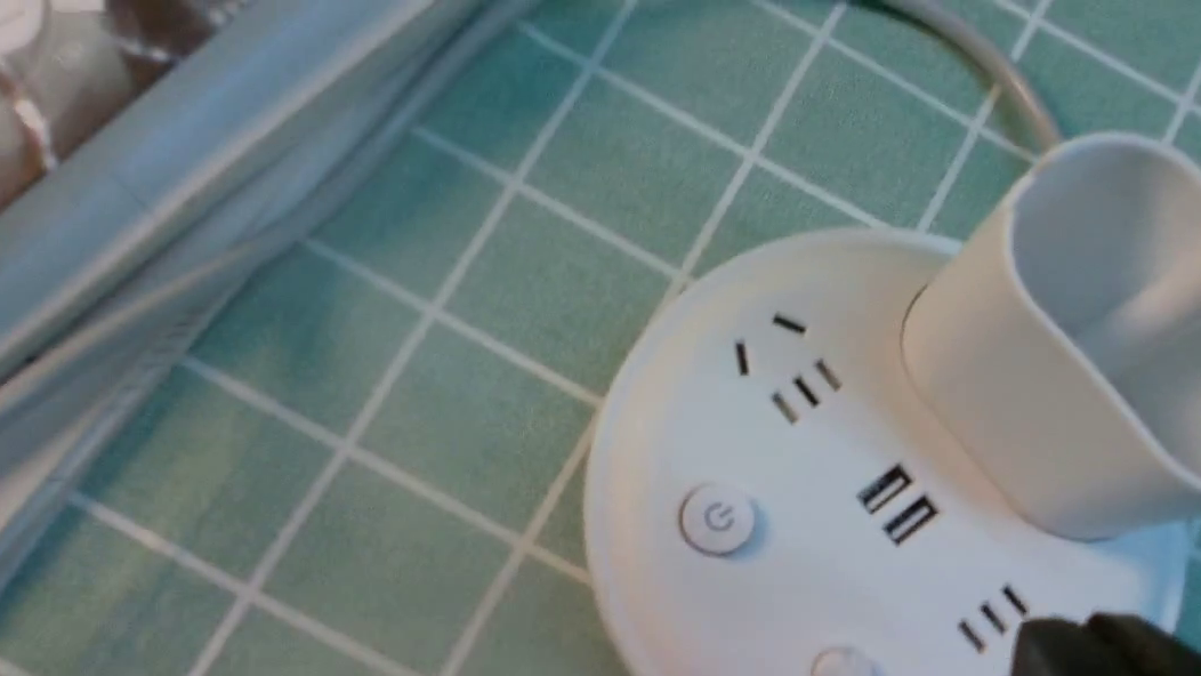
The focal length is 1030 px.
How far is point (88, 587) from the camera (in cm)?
22.8
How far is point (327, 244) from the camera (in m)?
0.248
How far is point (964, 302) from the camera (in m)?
0.190
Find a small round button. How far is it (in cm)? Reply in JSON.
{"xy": [715, 517], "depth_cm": 21.3}
